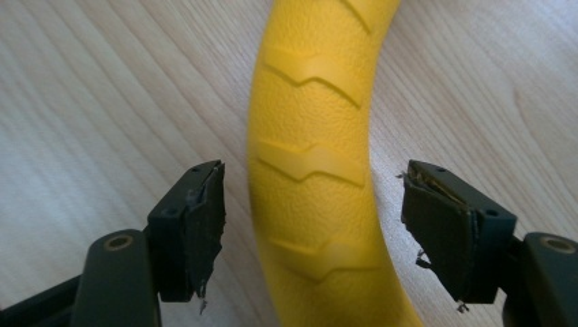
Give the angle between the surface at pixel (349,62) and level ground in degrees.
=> 22
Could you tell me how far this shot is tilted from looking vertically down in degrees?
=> 4
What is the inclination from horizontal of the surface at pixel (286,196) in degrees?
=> 28
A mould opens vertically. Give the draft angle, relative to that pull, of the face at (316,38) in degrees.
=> 83
